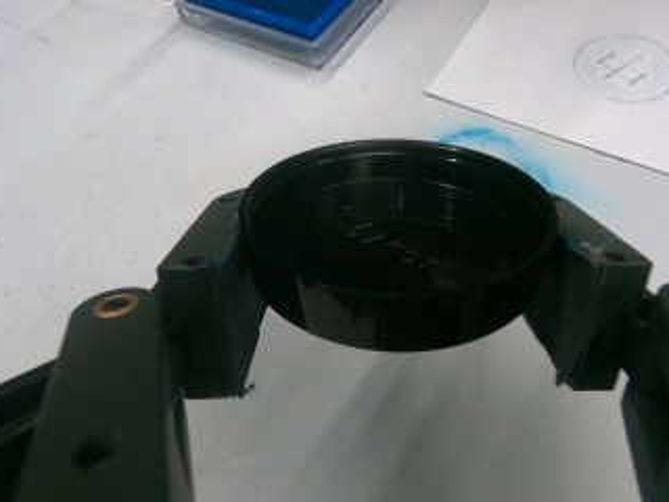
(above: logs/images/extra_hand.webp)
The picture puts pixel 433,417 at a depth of 0.126 m.
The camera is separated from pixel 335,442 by 0.127 m.
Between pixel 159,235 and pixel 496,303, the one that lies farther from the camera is pixel 159,235.
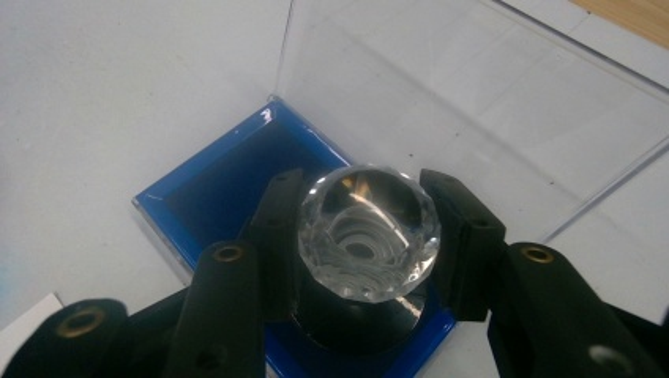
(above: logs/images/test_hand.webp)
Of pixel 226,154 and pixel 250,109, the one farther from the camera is pixel 250,109.
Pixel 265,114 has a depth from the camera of 0.175 m.
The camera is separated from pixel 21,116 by 0.192 m.
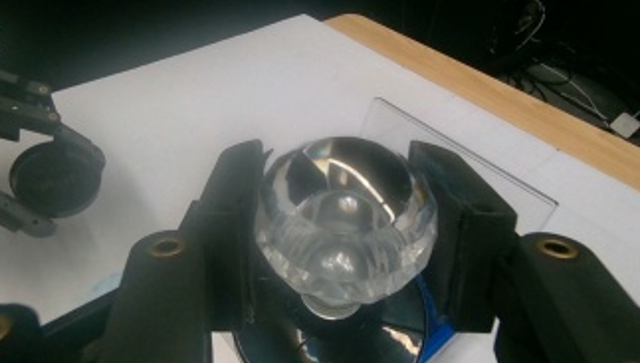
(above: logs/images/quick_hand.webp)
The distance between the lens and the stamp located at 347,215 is 0.081 m.
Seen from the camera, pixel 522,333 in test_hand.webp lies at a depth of 0.060 m.
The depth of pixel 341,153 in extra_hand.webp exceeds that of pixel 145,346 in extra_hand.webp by 0.041 m.
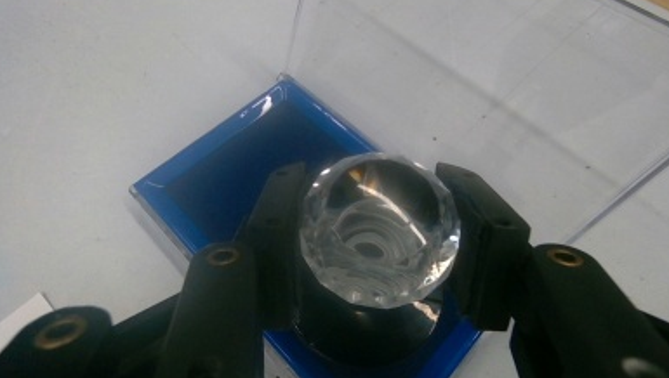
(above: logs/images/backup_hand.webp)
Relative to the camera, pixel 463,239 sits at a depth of 0.083 m.
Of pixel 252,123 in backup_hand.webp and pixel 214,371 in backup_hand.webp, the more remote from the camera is pixel 252,123 in backup_hand.webp.
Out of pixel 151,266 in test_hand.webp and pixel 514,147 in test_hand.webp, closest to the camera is pixel 151,266 in test_hand.webp.
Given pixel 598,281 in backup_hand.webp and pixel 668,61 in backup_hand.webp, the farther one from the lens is pixel 668,61 in backup_hand.webp.
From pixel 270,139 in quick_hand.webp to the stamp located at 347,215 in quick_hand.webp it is 0.344 m.
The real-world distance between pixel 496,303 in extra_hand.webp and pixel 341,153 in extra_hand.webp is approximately 0.052 m.
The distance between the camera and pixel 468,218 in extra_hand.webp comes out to 0.103 m.
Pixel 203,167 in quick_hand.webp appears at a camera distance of 0.385 m.
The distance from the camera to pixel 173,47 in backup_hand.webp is 0.209 m.
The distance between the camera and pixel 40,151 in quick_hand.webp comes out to 0.286 m.
